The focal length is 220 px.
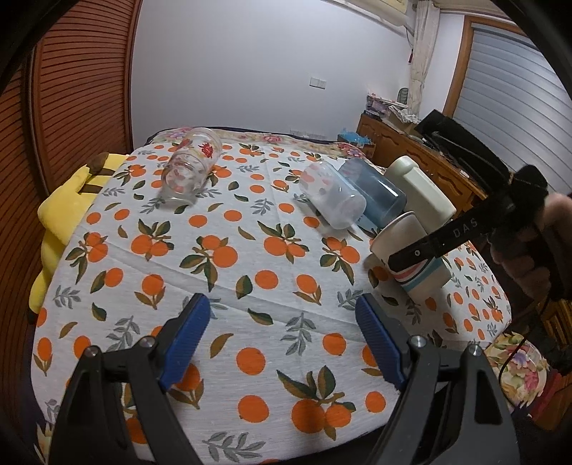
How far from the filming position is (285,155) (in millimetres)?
419

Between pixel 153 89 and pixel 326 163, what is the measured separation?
2.11m

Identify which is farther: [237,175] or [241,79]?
[241,79]

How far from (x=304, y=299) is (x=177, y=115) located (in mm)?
2188

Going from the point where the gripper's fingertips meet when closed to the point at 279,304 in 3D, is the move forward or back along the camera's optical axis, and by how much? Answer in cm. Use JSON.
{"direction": "forward", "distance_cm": 4.7}

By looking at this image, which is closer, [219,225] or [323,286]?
[323,286]

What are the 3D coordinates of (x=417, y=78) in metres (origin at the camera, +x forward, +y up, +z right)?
(1.443, 1.589, 1.335)

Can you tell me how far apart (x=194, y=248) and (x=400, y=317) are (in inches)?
8.53

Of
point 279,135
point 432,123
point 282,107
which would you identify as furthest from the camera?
point 282,107

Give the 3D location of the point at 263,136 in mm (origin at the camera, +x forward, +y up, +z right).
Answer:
(1312, 650, -125)

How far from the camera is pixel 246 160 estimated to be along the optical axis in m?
0.36

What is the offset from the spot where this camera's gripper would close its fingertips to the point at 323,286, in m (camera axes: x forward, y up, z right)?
(0.072, -0.011, 0.038)

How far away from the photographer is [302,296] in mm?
189

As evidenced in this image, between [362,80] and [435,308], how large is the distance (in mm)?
2406

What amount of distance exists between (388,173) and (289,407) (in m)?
0.36

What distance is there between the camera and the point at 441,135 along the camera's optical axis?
13.1cm

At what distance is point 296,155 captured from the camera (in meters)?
0.43

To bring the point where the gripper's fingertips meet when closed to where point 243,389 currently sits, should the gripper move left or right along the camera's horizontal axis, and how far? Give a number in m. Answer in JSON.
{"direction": "left", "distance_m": 0.026}

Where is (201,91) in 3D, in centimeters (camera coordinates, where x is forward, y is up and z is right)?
(158.7, 133.4, -74.9)

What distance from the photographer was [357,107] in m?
1.99

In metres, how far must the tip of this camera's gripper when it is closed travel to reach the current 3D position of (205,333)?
0.07

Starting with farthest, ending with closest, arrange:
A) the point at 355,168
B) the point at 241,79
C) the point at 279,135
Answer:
the point at 241,79 > the point at 279,135 > the point at 355,168

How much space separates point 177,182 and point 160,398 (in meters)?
0.23

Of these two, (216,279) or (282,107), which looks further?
(282,107)

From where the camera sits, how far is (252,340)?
149 mm

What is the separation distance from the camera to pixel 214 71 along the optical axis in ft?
4.86

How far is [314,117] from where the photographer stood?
2021 millimetres
